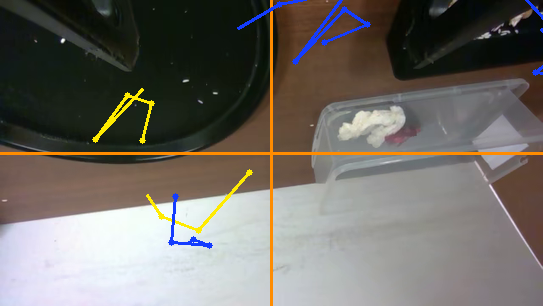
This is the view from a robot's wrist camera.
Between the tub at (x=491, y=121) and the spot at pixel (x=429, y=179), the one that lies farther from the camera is the spot at pixel (x=429, y=179).
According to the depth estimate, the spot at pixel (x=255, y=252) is 55.0 centimeters from the camera.
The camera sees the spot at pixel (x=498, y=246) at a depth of 55.8 centimeters.
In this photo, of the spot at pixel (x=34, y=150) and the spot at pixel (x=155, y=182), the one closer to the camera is the spot at pixel (x=34, y=150).
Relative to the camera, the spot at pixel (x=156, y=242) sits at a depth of 55.8 centimeters.
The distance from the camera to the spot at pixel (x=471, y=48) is 31.9 centimeters.
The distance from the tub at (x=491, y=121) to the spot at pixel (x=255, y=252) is 45.0 centimeters.
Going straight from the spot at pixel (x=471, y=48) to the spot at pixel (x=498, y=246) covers 45.9 centimeters.
